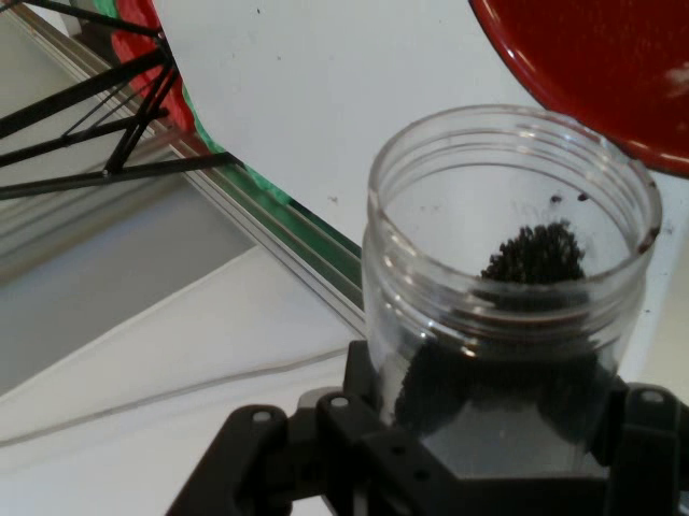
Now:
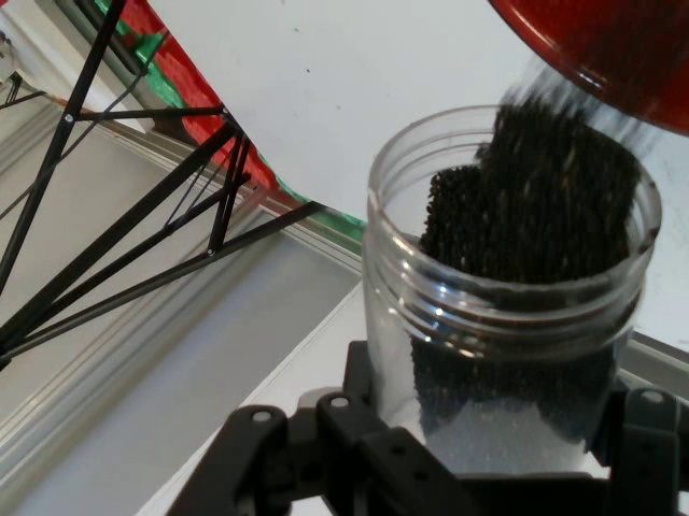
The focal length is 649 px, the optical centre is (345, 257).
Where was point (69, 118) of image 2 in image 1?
out of view
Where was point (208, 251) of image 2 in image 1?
[104, 172]
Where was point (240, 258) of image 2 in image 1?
[134, 192]
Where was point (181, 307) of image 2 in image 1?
[57, 225]
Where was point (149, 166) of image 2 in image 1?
[58, 70]
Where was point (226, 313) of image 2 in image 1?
[104, 243]
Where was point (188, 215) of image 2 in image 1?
[90, 132]
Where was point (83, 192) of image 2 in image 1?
out of view
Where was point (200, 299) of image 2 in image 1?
[80, 222]
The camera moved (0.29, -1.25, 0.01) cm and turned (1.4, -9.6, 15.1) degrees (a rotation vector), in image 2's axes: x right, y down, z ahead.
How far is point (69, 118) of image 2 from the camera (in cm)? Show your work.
Same point in image 1: out of view, so can't triangulate
Depth: about 81.6 cm
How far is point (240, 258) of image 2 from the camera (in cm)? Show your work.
Same point in image 1: (134, 192)
Lens distortion: small
Corrected for the turn = (134, 192) rotated by (-1.4, 9.6, -15.1) degrees = (241, 251)
Parallax in y = 251 - 258 = -7 px, too small to triangulate
Depth: about 110.9 cm
